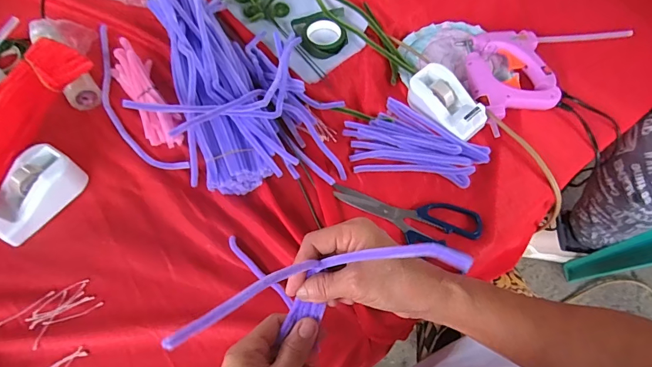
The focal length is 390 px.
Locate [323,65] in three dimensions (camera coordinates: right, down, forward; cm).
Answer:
(-0.3, -16.3, 54.8)

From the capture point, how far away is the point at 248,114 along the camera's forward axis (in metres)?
0.456

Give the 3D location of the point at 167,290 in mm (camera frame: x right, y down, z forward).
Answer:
(-166, 112, 414)

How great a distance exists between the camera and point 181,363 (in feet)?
1.256

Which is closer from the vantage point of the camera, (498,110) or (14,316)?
(14,316)

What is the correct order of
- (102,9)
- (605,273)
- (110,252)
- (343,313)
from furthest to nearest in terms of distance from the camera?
1. (605,273)
2. (102,9)
3. (110,252)
4. (343,313)

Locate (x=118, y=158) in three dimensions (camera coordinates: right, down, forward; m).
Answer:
(-0.246, -0.029, 0.474)

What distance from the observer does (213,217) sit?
0.450m

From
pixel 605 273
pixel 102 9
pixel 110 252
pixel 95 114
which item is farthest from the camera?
pixel 605 273

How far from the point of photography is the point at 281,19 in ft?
1.941

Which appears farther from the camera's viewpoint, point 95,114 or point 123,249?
point 95,114

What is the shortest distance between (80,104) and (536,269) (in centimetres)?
101.5

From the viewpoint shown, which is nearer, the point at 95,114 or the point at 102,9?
the point at 95,114

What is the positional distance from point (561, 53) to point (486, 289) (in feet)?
1.543

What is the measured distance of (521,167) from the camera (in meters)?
0.482

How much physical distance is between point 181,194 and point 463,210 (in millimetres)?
328

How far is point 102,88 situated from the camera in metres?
0.510

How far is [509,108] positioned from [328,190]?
0.924 feet

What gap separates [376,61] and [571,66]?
0.298 metres

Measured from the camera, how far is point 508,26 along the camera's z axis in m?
0.645

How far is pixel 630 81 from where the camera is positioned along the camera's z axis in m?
0.584

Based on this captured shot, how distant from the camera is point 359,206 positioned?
1.504ft

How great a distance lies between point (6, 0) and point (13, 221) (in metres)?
0.391
